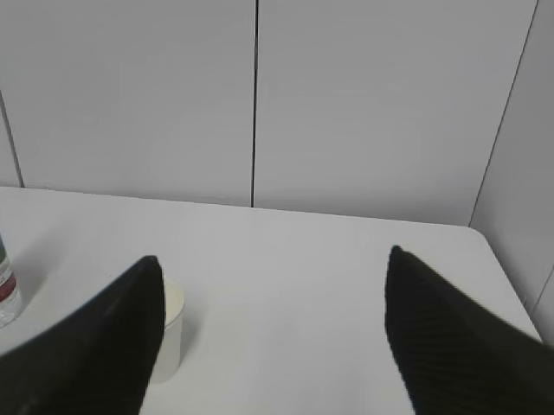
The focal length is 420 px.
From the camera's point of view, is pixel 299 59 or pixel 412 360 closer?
pixel 412 360

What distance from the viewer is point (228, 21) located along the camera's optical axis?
0.614 meters

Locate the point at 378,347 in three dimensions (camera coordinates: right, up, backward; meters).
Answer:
(0.111, -0.174, -0.477)

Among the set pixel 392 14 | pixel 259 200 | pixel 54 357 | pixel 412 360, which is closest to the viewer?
pixel 54 357

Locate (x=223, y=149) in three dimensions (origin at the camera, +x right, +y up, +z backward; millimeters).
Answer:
(-93, 72, -714)

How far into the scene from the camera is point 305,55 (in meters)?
0.634

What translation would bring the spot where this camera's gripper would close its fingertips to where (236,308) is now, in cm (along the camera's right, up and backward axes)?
(-5.0, -11.6, -39.7)

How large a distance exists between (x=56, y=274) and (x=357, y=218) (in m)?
0.453

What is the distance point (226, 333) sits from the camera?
483 mm

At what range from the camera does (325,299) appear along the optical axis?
1.765ft

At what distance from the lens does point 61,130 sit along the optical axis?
70.9cm

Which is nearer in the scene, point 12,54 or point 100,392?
point 100,392

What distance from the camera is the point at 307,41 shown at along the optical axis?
624 mm

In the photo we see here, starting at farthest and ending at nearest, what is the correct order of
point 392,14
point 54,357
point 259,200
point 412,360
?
point 259,200 → point 392,14 → point 412,360 → point 54,357

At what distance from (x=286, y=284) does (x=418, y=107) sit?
0.345 meters

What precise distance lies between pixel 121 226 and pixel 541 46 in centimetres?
65.3

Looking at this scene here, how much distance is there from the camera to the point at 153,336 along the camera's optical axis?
0.357 feet

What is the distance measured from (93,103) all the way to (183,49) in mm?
175

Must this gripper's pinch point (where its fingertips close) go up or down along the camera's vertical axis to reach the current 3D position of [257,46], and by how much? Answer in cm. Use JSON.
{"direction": "up", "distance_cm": 24.1}

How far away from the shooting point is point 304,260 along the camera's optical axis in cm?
60.7

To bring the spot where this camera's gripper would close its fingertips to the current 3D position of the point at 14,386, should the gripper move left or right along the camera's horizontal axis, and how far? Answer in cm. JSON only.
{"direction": "left", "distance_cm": 3.7}

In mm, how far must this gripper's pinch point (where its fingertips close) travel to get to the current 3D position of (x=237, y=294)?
434

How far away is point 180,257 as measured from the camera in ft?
1.971

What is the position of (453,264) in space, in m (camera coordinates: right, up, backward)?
(0.251, -0.104, -0.615)

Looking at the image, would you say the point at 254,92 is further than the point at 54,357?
Yes

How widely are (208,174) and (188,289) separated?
0.249 metres

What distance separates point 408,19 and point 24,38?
56.3 cm
